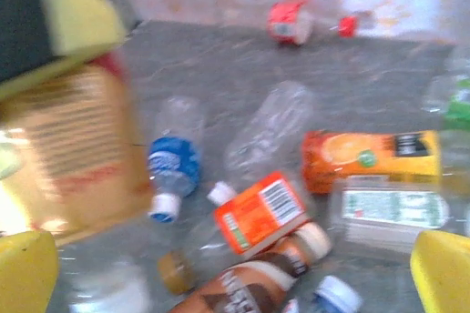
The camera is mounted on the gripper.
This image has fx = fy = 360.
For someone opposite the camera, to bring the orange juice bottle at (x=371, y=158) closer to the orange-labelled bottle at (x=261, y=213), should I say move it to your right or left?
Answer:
Right
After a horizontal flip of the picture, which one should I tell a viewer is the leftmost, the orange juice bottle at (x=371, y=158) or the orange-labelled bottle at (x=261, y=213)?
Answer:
The orange juice bottle
